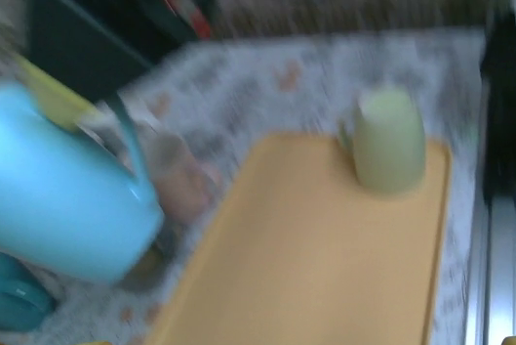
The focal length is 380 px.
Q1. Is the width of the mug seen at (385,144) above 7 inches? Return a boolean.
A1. false

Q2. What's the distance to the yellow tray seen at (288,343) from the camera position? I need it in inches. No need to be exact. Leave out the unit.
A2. 14

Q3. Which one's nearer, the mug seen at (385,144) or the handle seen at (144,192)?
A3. handle

